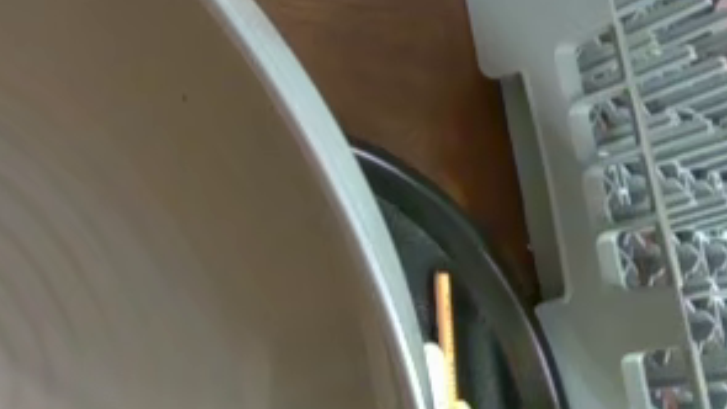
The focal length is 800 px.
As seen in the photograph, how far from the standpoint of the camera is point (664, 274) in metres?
0.430

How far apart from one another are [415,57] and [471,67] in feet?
0.167

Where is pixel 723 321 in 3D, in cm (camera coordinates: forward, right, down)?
(62.8, 29.3, 9.5)

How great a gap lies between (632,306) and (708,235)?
0.238 m

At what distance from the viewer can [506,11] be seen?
503mm

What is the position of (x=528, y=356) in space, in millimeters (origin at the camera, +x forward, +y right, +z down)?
(460, 96, 88)

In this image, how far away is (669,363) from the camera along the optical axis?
1.444ft

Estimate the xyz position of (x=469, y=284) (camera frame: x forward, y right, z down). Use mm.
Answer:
(458, 62, 46)

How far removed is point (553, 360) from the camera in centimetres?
46.1

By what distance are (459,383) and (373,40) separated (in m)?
0.200

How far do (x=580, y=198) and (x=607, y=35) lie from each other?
98mm

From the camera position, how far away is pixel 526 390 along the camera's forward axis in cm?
46.1

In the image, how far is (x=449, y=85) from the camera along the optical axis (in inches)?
19.67

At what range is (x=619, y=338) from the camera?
17.53 inches

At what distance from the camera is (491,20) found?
1.681ft

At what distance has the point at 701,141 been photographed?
0.535 meters
